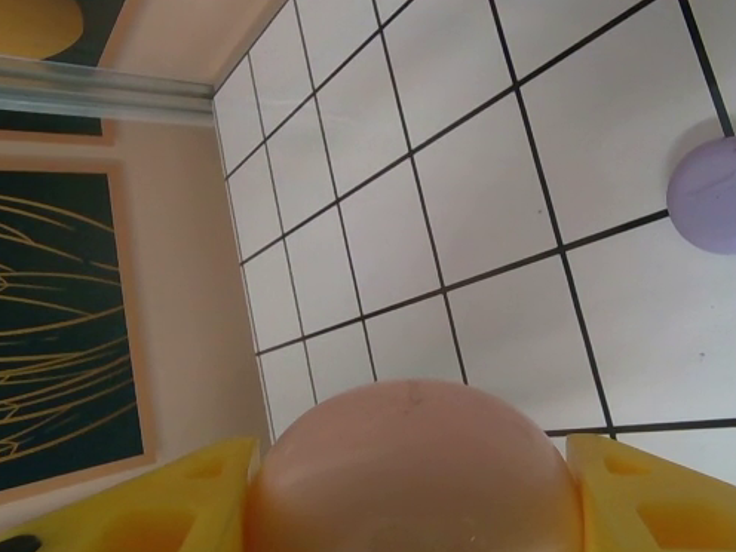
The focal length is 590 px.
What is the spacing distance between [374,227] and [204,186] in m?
0.35

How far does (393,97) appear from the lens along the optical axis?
42.5cm

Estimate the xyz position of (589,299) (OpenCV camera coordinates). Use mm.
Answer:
(120, 12, 310)

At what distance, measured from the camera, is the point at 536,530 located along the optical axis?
0.258ft

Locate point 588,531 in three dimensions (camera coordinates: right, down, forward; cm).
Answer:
(3.0, 3.4, 7.8)

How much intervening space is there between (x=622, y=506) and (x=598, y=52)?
11.03 inches

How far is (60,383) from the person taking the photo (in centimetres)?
59.5

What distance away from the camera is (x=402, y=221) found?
0.43 m

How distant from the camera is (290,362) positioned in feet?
1.92

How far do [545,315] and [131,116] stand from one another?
1.831 feet

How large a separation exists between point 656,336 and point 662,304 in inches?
0.63

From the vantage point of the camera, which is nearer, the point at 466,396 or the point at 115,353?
the point at 466,396

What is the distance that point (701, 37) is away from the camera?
0.25 metres

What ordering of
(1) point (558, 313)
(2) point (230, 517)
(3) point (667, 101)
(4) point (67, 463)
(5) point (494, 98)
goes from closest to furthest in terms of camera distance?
(2) point (230, 517) < (3) point (667, 101) < (1) point (558, 313) < (5) point (494, 98) < (4) point (67, 463)

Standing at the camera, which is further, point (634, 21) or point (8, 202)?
point (8, 202)

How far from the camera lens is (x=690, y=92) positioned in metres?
0.26

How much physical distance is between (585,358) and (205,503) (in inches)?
10.98

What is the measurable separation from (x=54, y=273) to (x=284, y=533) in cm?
61.7

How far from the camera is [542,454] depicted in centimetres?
8.6

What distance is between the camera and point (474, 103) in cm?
36.3

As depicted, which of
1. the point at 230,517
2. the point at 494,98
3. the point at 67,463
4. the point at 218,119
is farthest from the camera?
the point at 218,119

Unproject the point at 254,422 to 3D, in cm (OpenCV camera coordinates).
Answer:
(-12.5, 16.1, 66.1)

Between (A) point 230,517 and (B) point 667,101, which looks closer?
(A) point 230,517
